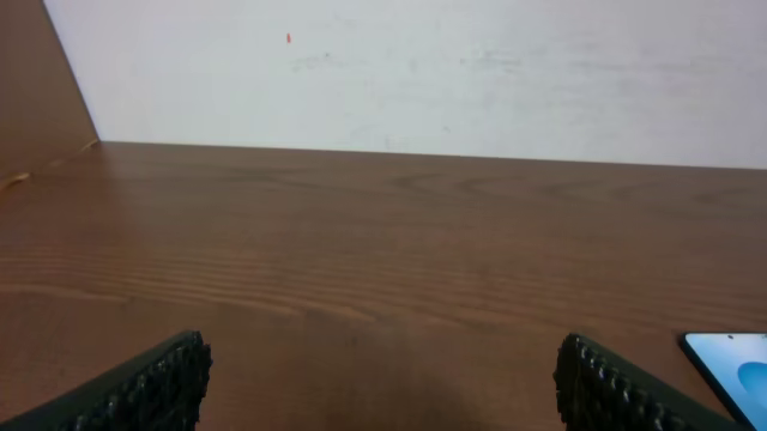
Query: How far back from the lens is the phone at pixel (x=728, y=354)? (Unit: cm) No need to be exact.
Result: approx. 28 cm
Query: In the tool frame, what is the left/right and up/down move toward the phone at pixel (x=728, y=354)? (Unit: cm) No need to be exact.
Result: right by 25 cm; down by 14 cm
